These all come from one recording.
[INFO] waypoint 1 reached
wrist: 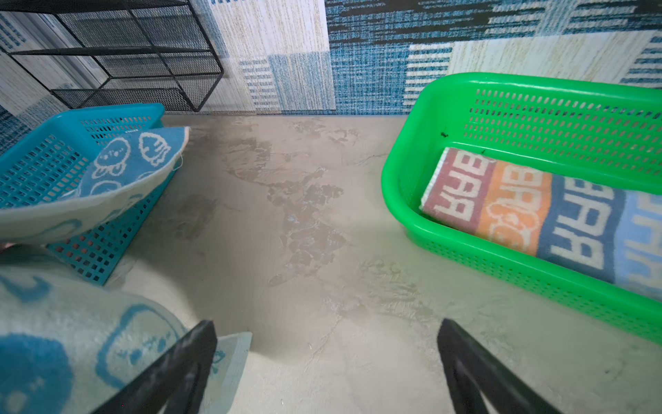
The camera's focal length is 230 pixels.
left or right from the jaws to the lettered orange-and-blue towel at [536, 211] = right
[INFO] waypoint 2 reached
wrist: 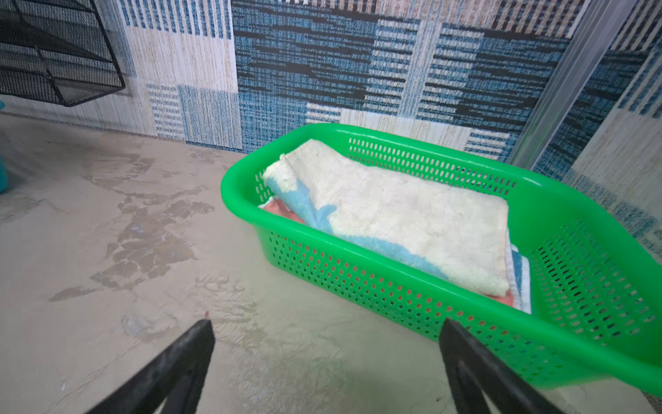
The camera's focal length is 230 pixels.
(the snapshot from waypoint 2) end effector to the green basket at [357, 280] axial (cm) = 9.0
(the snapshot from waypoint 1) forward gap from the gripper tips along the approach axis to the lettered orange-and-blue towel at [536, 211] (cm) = 17.6
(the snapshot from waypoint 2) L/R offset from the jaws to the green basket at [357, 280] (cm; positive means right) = 2.8
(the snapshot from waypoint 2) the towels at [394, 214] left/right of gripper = right
